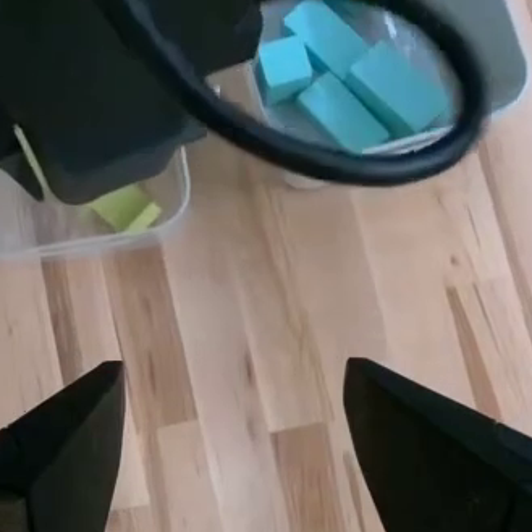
How far in front of the tool tip does the gray bin at (497, 63) sit along the gripper's pointing direction, ignoring sideways offset?
[A] 2.6 centimetres
[B] 22.7 centimetres
[C] 11.0 centimetres
[D] 5.4 centimetres
B
What is the depth gap between the gripper fingertips and the blue blocks at (351, 71), along the approach direction only?
[A] 7.6 centimetres
[B] 26.6 centimetres
[C] 4.1 centimetres
[D] 14.2 centimetres
B
What planar nudge makes the fingers point straight at the blue blocks at (351, 71)?
[A] right 9.1 centimetres, up 6.9 centimetres
[B] left 9.1 centimetres, down 6.9 centimetres
[C] right 9.1 centimetres, down 6.9 centimetres
[D] left 9.1 centimetres, up 6.9 centimetres
A
What would it take, sideways and vertically, for the arm to point at the gray bin at (497, 63)?
[A] left 16.2 centimetres, up 7.2 centimetres
[B] left 16.2 centimetres, down 7.2 centimetres
[C] right 16.2 centimetres, down 7.2 centimetres
[D] right 16.2 centimetres, up 7.2 centimetres
D
